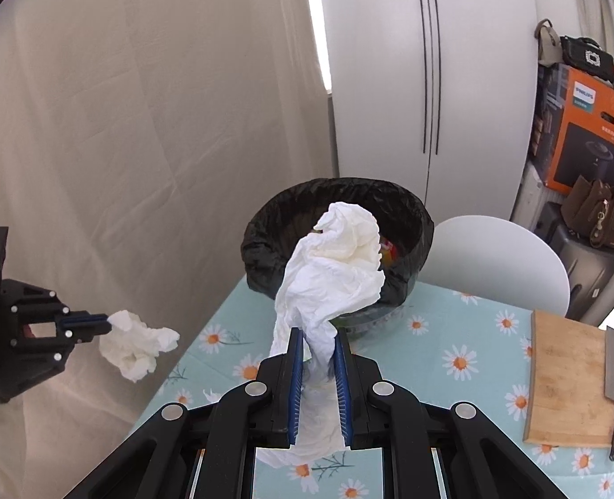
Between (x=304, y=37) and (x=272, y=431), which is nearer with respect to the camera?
(x=272, y=431)

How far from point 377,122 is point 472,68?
55.1cm

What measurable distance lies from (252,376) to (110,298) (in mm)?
358

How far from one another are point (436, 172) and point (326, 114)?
0.620 meters

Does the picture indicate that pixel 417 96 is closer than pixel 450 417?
No

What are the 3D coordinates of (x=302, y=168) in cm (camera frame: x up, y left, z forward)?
(34.0, 1.8, 111.0)

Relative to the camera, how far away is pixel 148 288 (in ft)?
1.862

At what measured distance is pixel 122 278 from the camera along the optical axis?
499mm

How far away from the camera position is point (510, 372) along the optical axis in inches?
12.48

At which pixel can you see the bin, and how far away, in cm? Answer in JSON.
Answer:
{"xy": [295, 221], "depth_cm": 47.6}

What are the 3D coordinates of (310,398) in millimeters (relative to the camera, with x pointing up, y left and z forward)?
(-66, -1, 110)

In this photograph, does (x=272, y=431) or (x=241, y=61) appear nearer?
(x=272, y=431)

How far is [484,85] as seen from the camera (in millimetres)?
837

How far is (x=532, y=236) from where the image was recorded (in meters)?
0.441

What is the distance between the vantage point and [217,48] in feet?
1.871

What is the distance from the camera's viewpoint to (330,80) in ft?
3.818

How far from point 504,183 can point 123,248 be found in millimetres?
1513

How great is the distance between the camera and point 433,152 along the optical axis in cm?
117.4
